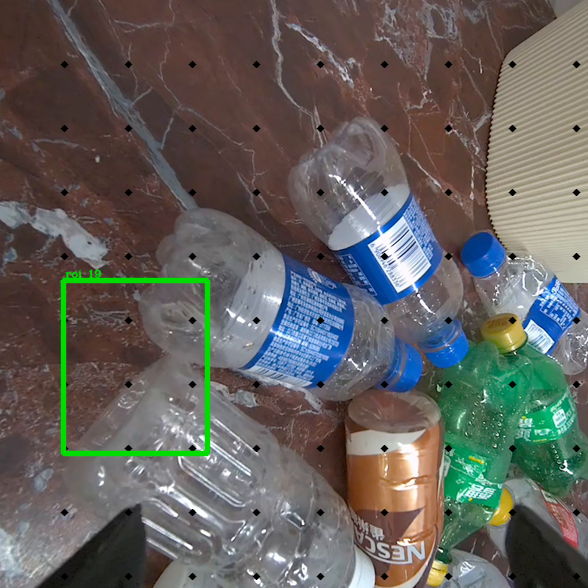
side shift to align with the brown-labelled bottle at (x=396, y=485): 4.1 cm to the right.
